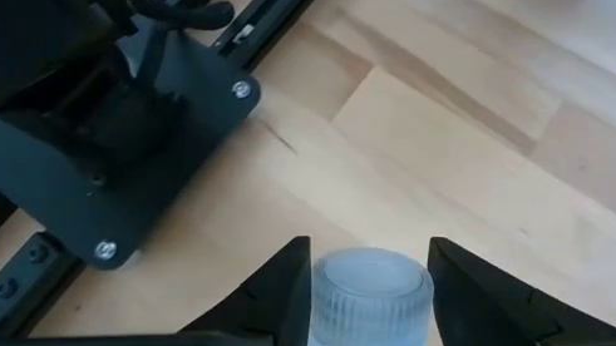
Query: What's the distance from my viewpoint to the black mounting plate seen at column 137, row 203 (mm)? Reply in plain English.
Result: In this image, the depth of the black mounting plate seen at column 137, row 203 is roughly 209 mm.
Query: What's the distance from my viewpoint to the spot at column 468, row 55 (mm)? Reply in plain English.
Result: In this image, the depth of the spot at column 468, row 55 is roughly 253 mm.
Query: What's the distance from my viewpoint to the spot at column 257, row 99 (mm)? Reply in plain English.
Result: In this image, the depth of the spot at column 257, row 99 is roughly 227 mm.
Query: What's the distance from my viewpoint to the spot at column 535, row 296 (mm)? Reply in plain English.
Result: In this image, the depth of the spot at column 535, row 296 is roughly 67 mm.
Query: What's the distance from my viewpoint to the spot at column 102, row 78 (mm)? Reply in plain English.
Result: In this image, the depth of the spot at column 102, row 78 is roughly 166 mm.
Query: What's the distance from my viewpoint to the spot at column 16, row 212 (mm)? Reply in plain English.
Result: In this image, the depth of the spot at column 16, row 212 is roughly 231 mm.
